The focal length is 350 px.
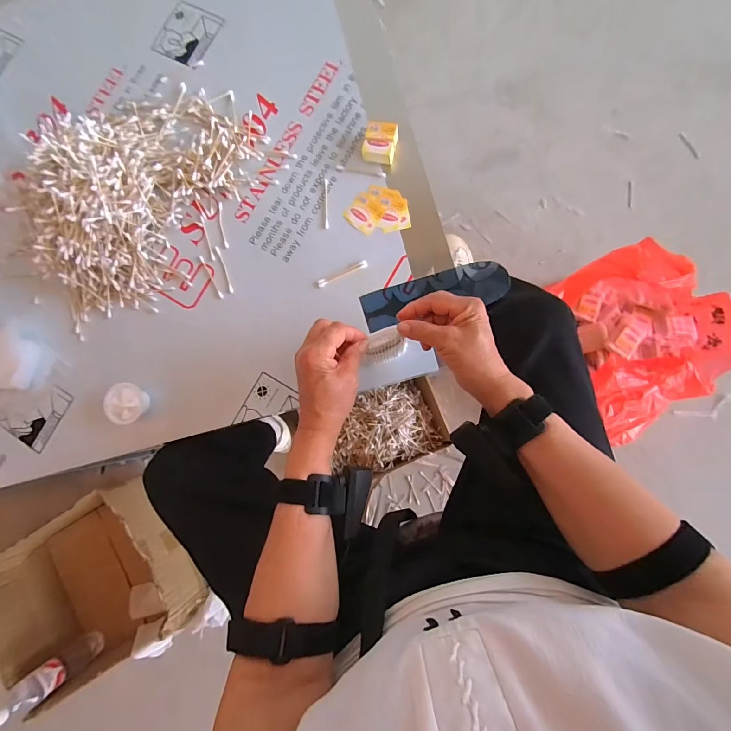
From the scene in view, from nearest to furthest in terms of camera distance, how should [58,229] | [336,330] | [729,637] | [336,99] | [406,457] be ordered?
[729,637] → [336,330] → [58,229] → [336,99] → [406,457]

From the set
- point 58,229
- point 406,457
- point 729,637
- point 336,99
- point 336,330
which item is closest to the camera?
point 729,637

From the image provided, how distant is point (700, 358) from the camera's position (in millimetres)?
696

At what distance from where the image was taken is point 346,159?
19.68 inches

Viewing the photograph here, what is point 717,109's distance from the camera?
89.0 centimetres

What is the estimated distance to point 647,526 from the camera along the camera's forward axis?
0.839 feet

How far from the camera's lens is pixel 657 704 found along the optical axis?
159mm

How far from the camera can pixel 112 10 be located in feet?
1.90

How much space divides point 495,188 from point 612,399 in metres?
0.60

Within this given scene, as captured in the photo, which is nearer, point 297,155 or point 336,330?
point 336,330

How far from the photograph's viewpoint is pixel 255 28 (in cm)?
54.2

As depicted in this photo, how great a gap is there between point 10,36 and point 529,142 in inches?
42.61

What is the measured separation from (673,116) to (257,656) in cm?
136.6

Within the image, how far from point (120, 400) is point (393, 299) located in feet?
1.26

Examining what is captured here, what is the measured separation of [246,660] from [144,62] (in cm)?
78.5

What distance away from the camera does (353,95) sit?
1.667 feet

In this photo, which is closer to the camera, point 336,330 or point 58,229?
point 336,330

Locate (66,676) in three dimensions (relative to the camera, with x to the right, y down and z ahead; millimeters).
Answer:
(-674, 701, 799)

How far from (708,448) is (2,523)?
5.547ft

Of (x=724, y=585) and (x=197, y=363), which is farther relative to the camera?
(x=197, y=363)

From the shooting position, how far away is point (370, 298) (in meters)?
0.48

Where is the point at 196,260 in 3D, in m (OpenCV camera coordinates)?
(-0.242, -0.151, 0.508)

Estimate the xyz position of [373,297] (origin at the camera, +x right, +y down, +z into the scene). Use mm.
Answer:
(11, -92, 478)
